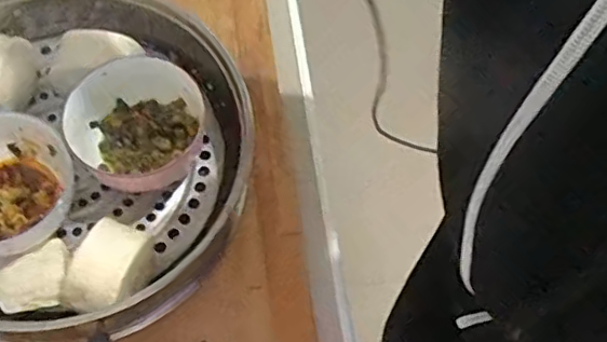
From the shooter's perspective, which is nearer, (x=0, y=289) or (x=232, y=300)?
(x=0, y=289)

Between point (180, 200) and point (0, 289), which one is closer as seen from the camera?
point (0, 289)

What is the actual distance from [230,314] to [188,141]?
17.9cm

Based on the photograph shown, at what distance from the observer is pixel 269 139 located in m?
0.735

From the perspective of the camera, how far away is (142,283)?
1.856 feet

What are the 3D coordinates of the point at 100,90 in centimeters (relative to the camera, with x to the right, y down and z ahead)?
(-20.7, -8.2, 65.8)

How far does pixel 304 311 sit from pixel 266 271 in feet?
0.179

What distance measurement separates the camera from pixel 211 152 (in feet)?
2.218

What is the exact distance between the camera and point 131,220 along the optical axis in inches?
25.49

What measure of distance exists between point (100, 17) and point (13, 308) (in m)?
0.363

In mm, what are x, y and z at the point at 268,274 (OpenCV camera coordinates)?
(-36, 104, 650)

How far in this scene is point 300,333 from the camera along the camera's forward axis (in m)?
0.627

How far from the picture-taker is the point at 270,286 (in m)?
0.645

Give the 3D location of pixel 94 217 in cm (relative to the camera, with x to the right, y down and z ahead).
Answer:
(-21.4, 4.8, 65.4)

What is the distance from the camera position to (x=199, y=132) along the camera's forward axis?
653 mm

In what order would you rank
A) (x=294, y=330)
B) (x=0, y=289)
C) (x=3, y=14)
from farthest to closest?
1. (x=3, y=14)
2. (x=294, y=330)
3. (x=0, y=289)

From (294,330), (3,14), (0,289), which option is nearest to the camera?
(0,289)

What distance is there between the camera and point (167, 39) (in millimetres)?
737

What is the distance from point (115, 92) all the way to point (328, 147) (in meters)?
0.269

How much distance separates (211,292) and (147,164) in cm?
14.5

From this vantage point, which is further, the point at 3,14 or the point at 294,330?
the point at 3,14

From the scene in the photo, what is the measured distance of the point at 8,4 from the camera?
0.688 metres

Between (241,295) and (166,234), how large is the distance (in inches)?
3.72
